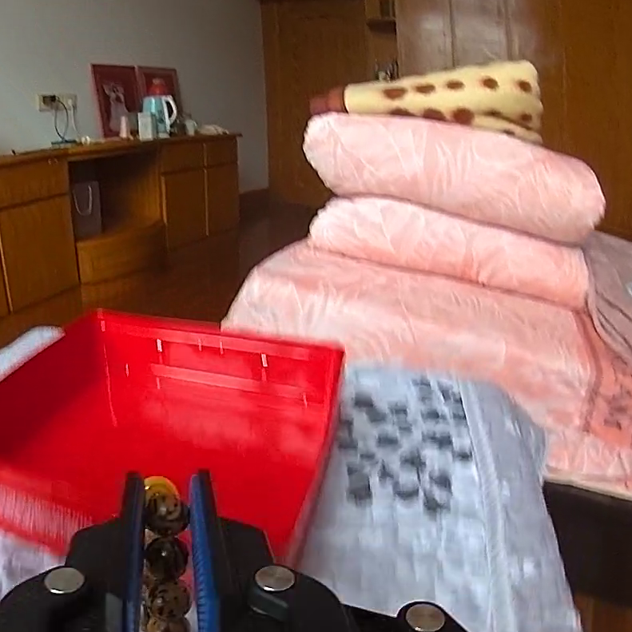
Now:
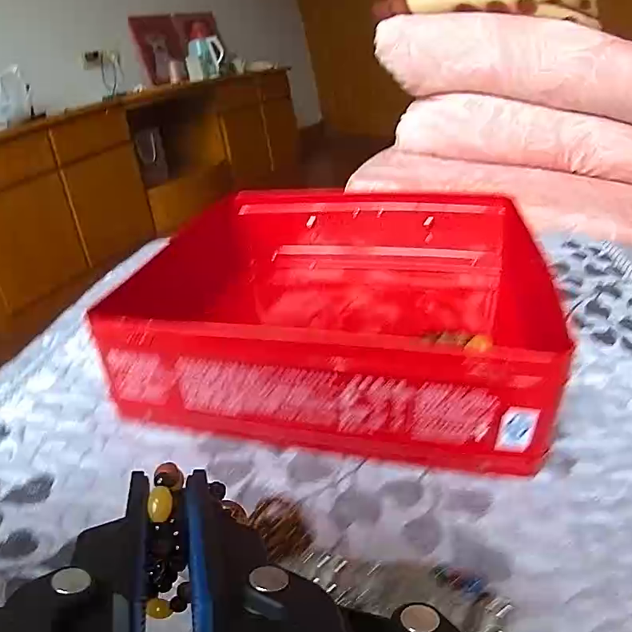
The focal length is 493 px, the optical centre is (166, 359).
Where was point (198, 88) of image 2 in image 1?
[144, 146]
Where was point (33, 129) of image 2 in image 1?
out of view
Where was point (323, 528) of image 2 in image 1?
hidden
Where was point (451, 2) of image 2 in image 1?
[388, 105]
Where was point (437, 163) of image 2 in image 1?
[343, 264]
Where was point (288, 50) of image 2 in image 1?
[246, 114]
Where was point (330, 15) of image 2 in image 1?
[293, 85]
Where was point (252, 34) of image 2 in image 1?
[215, 94]
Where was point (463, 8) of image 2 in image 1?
[398, 112]
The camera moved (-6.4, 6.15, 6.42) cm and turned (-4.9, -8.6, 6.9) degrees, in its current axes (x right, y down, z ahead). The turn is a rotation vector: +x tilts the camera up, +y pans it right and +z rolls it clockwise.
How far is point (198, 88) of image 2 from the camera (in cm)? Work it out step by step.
Match in image 1: (144, 146)
Lens distortion: too large to triangulate
Estimated depth: about 202.9 cm
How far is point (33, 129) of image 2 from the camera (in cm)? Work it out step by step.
Match in image 1: out of view, so can't triangulate
Estimated depth: about 153.3 cm
